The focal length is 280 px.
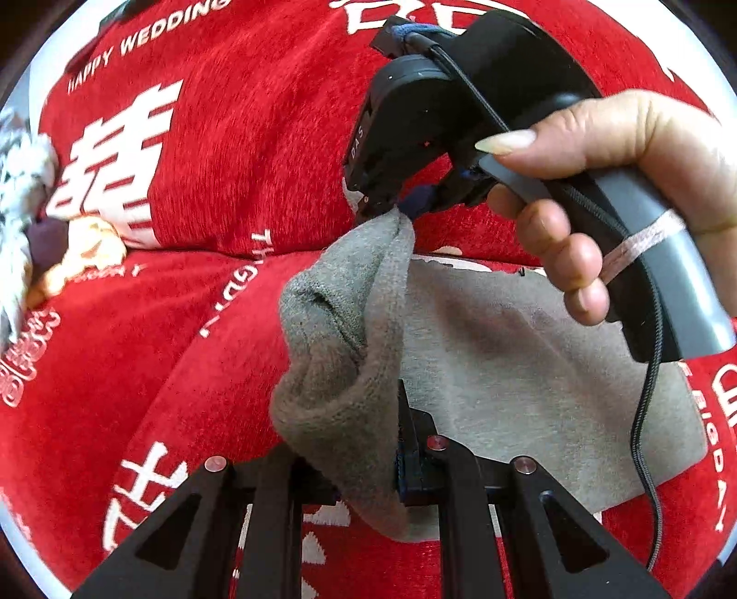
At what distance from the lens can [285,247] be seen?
364 mm

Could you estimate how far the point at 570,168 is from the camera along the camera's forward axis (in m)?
0.06

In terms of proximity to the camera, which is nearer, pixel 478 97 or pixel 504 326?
pixel 478 97

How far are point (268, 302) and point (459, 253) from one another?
0.804ft

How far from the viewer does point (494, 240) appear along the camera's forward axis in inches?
12.90

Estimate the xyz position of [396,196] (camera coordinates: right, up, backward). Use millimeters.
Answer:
(16, 73, -165)

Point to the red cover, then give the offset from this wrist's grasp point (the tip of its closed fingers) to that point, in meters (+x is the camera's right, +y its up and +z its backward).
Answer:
(258, 152), offset (-0.132, 0.226, -0.147)

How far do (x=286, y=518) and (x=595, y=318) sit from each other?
0.10 meters

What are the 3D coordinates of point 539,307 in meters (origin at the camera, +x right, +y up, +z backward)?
(0.168, 0.007, -0.248)

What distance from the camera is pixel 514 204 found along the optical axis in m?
0.09

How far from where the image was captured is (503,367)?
186 millimetres

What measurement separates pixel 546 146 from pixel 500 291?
230 millimetres

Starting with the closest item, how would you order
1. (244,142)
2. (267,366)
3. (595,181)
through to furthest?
(595,181)
(267,366)
(244,142)

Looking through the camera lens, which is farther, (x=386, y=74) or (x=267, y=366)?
(x=267, y=366)

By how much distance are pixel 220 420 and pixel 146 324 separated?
174 millimetres

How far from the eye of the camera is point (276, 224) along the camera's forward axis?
337 mm

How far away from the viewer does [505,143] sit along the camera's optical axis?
69mm

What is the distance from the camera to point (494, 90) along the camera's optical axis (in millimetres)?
62
